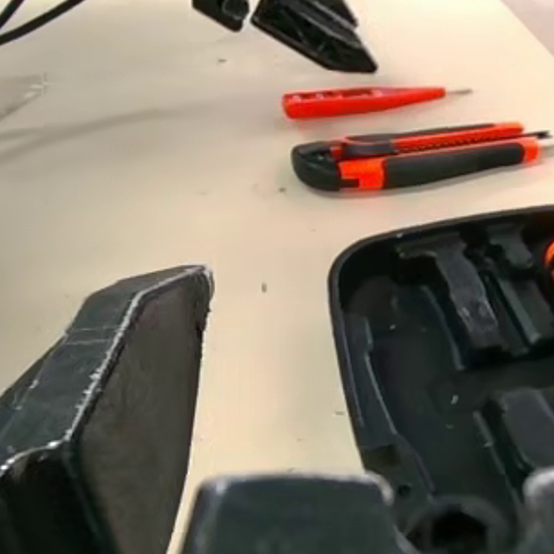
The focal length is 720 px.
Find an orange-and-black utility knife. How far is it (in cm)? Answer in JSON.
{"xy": [367, 163], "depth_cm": 37.0}
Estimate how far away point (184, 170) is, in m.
0.389
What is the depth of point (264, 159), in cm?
39.8
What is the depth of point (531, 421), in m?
0.249
